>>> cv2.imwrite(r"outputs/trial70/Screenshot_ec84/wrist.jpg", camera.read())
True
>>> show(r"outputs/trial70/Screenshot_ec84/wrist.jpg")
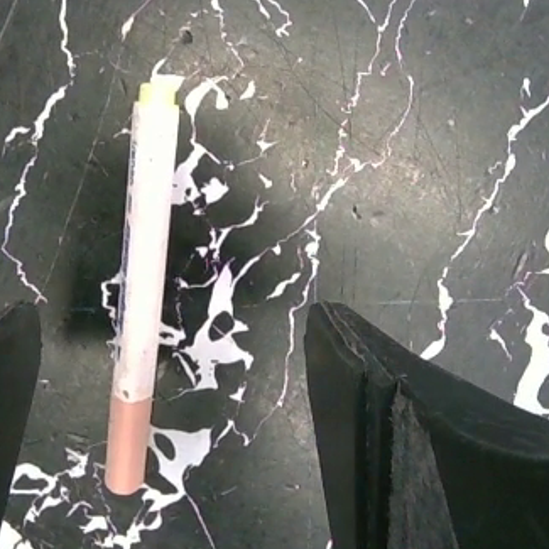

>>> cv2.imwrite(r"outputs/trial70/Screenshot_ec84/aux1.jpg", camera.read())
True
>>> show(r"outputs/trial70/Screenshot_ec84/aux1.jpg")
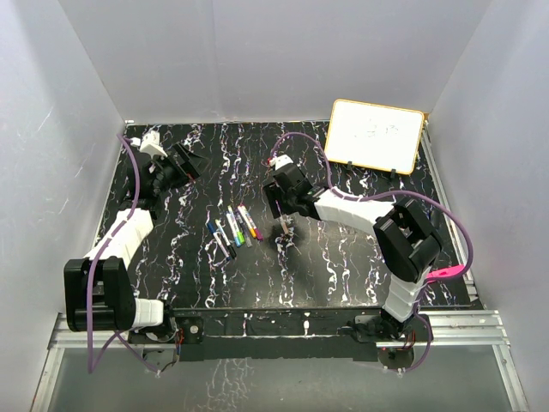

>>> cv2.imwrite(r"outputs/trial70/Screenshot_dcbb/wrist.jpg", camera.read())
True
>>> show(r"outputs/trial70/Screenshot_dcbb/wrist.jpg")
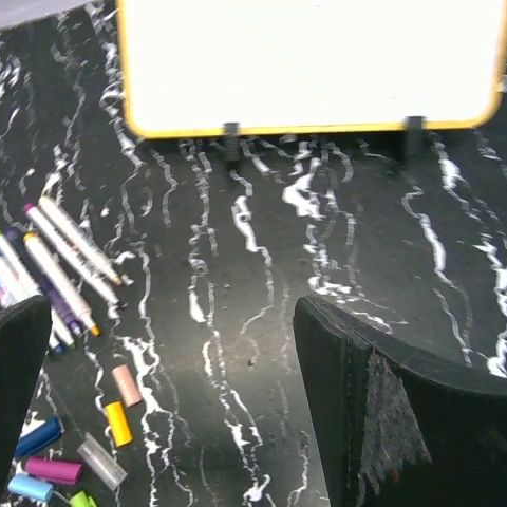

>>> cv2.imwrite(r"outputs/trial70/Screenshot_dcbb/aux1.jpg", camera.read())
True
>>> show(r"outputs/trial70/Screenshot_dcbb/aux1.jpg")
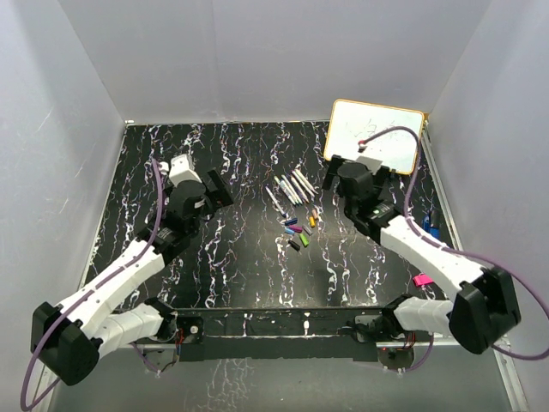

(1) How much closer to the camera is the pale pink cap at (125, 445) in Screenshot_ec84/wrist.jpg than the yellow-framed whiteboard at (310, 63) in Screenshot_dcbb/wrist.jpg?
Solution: 12.9 cm
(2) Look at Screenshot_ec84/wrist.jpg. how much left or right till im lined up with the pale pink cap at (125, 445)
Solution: left: 1.7 cm
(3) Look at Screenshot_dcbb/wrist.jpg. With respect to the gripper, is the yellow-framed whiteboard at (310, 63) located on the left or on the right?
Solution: right
